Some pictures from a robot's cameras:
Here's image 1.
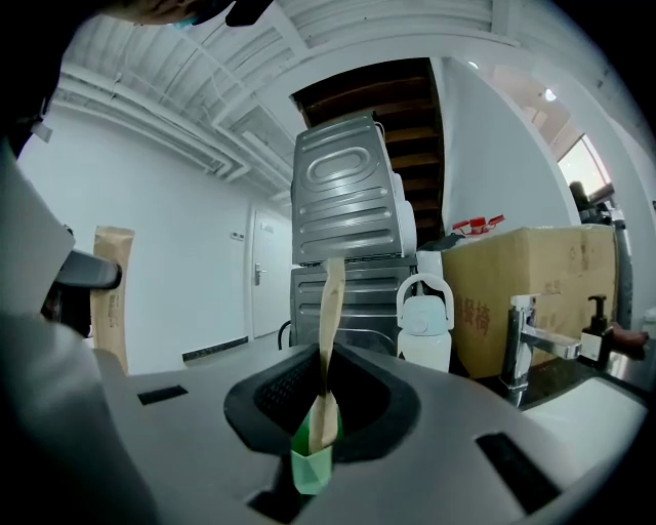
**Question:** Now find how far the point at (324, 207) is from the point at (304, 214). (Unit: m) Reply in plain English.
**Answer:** From the point at (304, 214) to the point at (324, 207) it is 0.100 m.

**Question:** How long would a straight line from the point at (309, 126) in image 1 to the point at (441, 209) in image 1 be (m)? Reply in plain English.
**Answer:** Straight-line distance, the point at (309, 126) in image 1 to the point at (441, 209) in image 1: 1.771 m.

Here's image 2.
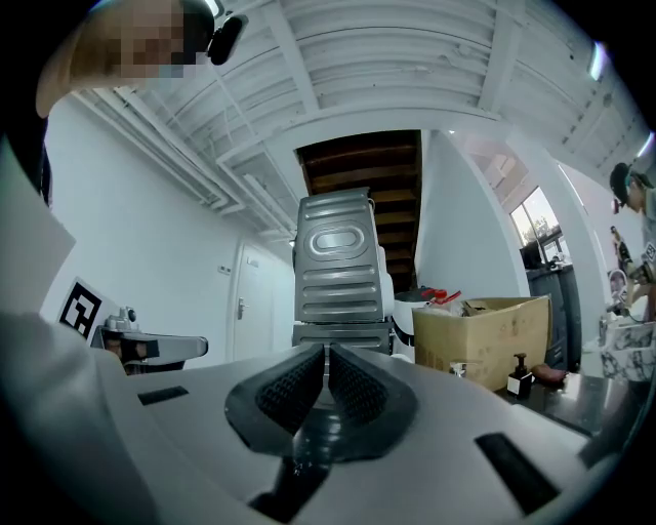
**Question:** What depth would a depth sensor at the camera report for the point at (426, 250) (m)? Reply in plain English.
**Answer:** The scene depth at the point at (426, 250) is 1.810 m.

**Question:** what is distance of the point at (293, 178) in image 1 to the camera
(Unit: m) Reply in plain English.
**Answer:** The camera sees the point at (293, 178) in image 1 at a depth of 0.754 m.

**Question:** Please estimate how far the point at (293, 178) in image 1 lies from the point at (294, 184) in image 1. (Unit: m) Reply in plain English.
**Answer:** In the real scene, the point at (293, 178) in image 1 and the point at (294, 184) in image 1 are separated by 0.045 m, point to point.

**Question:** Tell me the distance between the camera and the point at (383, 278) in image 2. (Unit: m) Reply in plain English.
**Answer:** Looking through the camera, the point at (383, 278) in image 2 is about 0.792 m away.

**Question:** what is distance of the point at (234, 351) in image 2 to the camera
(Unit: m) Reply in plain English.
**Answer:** The scene depth at the point at (234, 351) in image 2 is 1.842 m.

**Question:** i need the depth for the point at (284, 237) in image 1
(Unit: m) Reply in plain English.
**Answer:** Relative to the camera, the point at (284, 237) in image 1 sits at a depth of 2.807 m.

